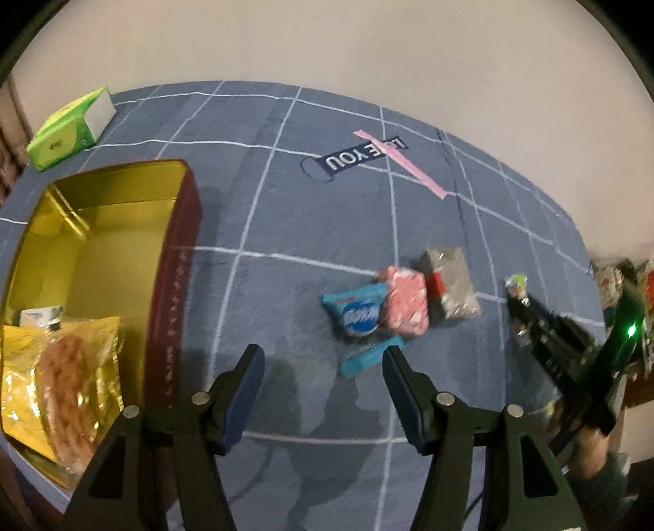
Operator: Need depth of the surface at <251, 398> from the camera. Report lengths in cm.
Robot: 8.4
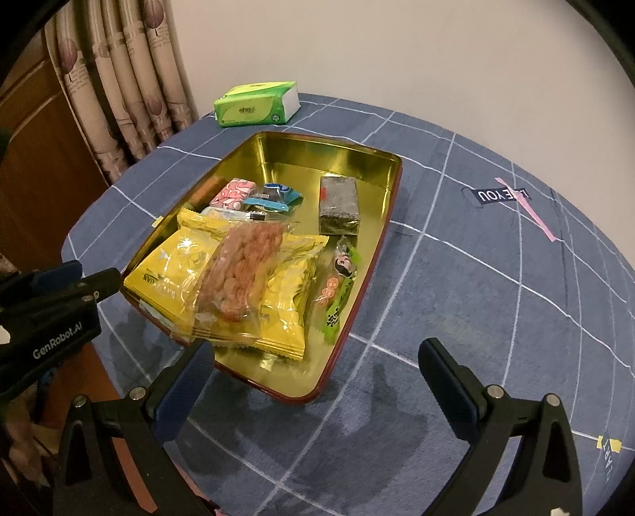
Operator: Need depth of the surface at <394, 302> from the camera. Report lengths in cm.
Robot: 19.0
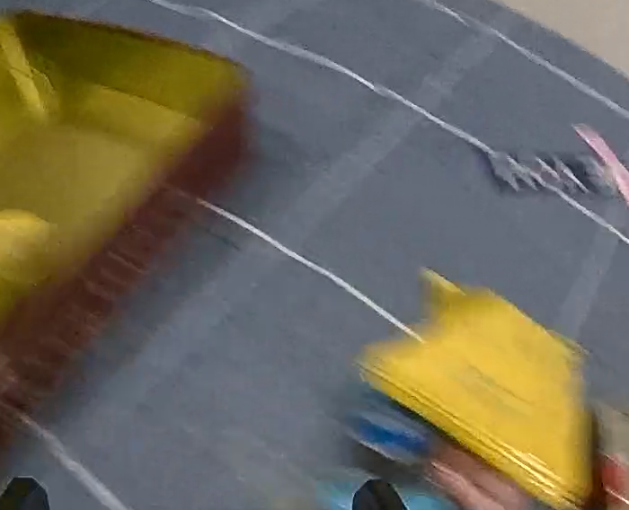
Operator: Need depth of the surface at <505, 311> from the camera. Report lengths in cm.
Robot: 19.2
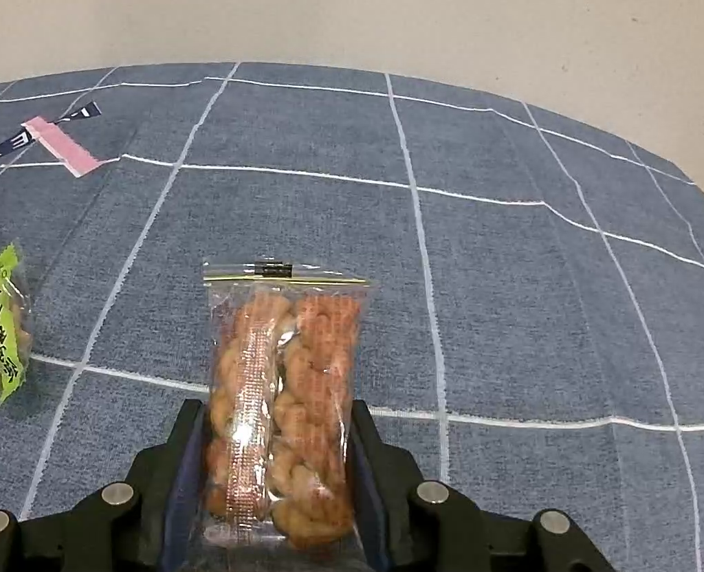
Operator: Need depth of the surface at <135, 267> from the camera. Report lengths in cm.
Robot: 15.7
